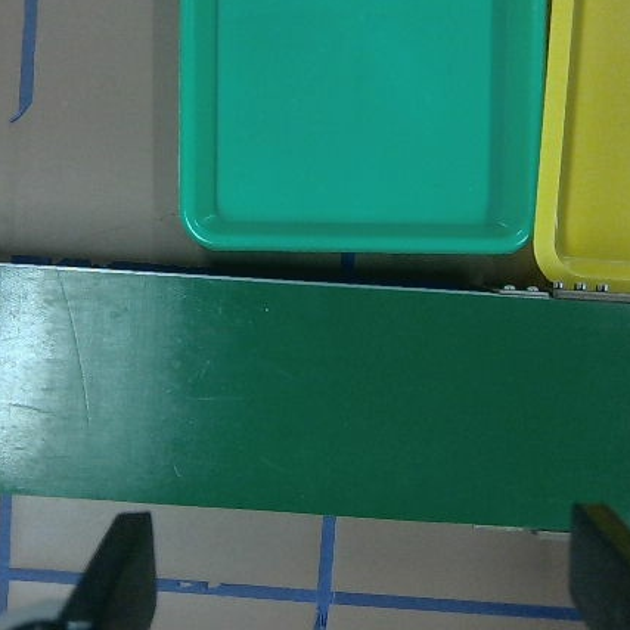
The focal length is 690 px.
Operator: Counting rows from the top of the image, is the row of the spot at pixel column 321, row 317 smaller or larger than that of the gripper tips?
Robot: The row number is smaller for the spot at pixel column 321, row 317.
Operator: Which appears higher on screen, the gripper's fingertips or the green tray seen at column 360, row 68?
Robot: The green tray seen at column 360, row 68 is higher in the photo.
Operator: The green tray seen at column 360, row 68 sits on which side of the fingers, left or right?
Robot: right
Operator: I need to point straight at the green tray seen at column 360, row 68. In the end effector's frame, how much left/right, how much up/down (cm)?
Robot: It's 2.6 centimeters right and 16.9 centimeters up in the gripper's frame.
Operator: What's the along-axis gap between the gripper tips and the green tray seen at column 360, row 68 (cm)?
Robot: About 35.7 centimeters along the axis.
